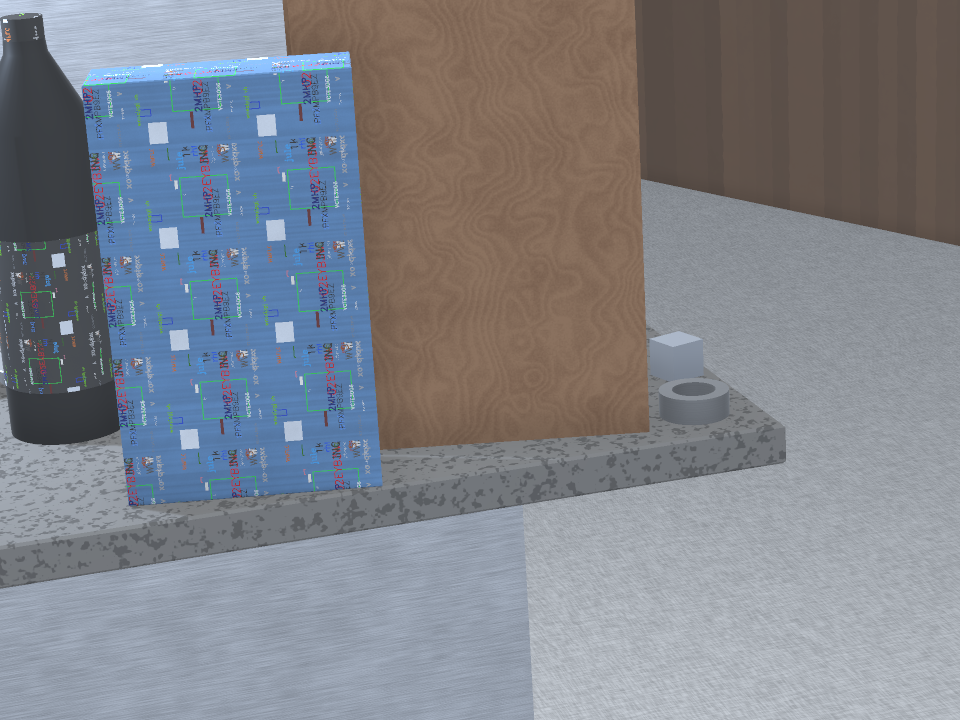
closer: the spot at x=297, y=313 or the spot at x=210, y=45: spot at x=297, y=313
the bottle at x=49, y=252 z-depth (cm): 157
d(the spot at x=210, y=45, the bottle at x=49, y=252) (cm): 58
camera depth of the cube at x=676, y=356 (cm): 166
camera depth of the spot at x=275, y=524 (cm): 147
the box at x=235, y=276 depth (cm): 144
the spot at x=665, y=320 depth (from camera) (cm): 508
